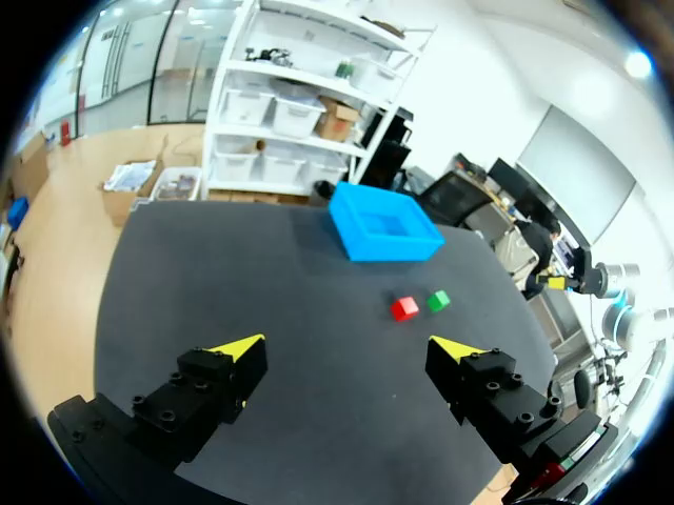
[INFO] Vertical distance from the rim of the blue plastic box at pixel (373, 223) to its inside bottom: 68 millimeters
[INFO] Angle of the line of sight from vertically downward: 49°
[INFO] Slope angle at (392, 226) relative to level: 3°
